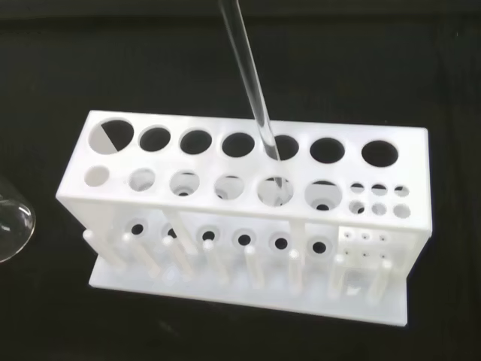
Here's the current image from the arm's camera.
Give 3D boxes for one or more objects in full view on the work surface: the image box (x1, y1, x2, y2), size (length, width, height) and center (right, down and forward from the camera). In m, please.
white test tube rack: [57, 111, 431, 326]; [0.224, 0.146, 0.091]; [0.005, 0.007, 0.329] m

